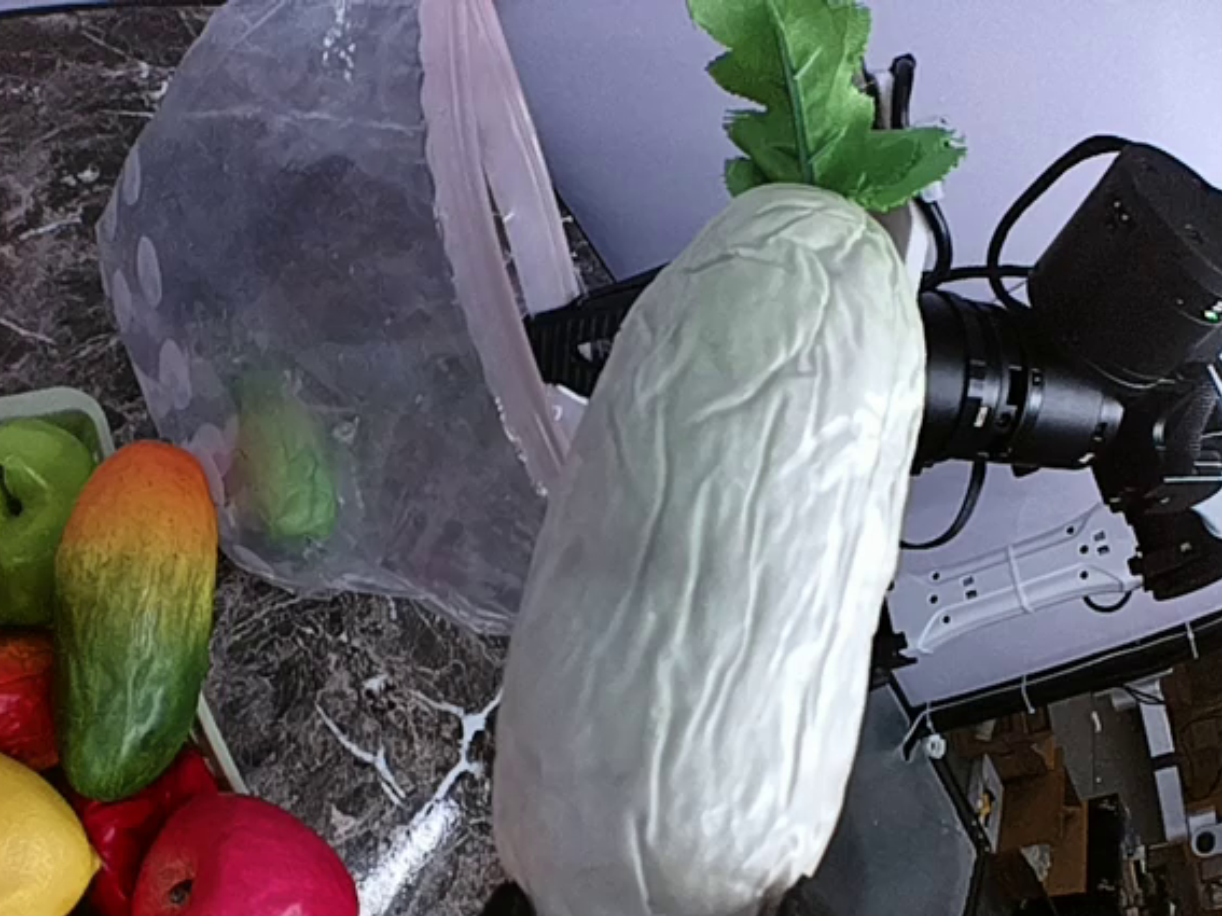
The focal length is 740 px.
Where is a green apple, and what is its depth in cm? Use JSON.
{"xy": [26, 468], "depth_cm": 19.9}
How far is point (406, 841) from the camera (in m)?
0.361
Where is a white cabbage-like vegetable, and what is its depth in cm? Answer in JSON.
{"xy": [716, 554], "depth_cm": 8.2}
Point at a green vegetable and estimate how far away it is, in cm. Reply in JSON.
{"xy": [794, 63], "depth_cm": 10.7}
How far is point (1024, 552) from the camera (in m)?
0.495
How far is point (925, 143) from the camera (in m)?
0.108
